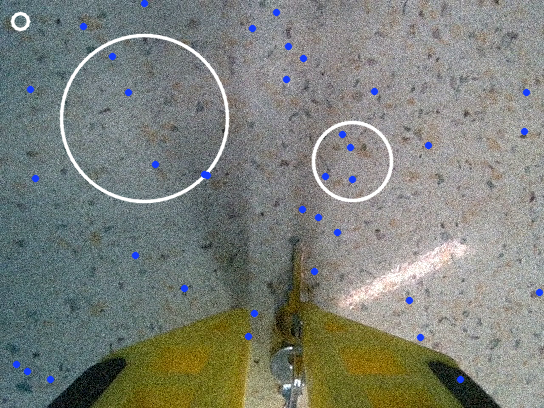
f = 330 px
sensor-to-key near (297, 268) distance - 95 mm
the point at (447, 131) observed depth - 96 mm
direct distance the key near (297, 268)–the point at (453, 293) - 52 mm
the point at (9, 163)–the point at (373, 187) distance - 97 mm
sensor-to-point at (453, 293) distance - 104 mm
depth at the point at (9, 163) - 83 mm
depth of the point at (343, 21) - 89 mm
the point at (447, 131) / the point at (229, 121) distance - 63 mm
